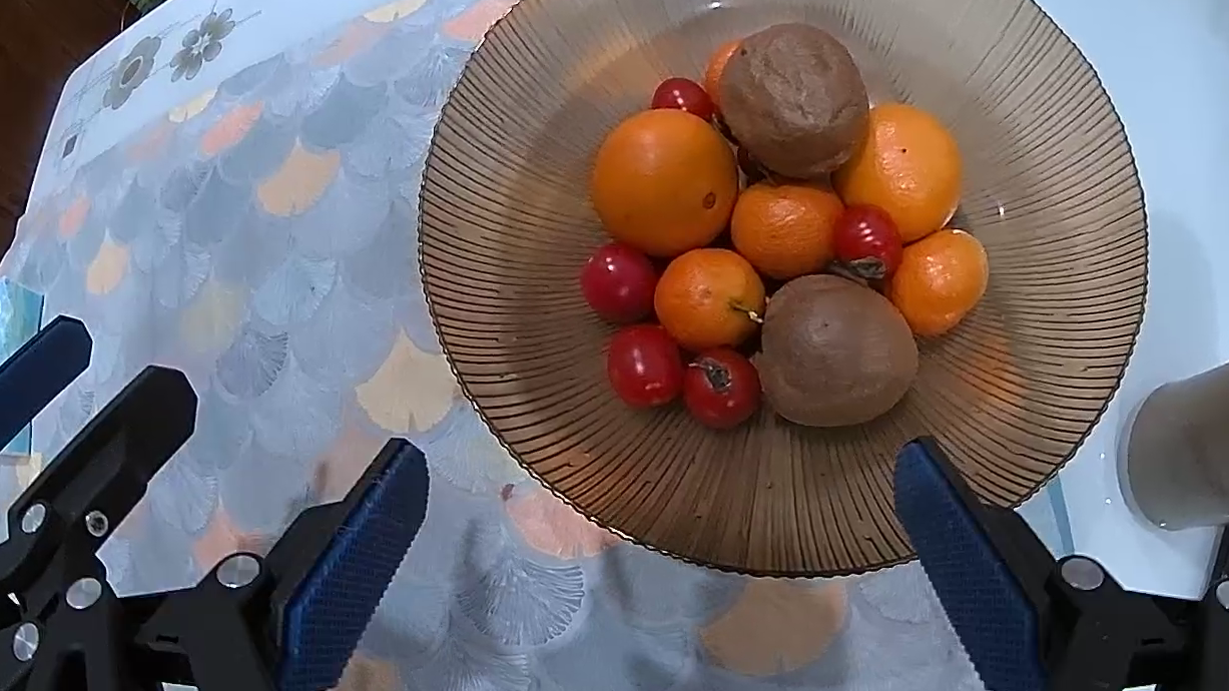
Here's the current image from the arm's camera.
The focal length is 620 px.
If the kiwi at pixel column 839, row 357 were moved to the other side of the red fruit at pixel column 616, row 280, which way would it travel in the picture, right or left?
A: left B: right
A
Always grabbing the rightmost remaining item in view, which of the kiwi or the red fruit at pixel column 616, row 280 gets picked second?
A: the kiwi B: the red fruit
B
